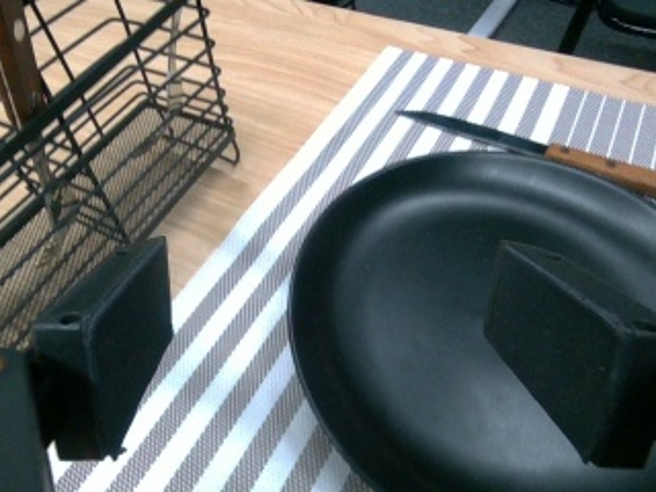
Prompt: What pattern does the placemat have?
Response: It has alternating gray and white stripes.

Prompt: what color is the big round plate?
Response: Matte black

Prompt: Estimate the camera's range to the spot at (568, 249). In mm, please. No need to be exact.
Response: approx. 261 mm

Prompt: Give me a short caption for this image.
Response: A gripper hovers over a table set with a round plate, a knife and a wire basket.

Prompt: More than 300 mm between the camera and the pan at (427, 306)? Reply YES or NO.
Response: NO

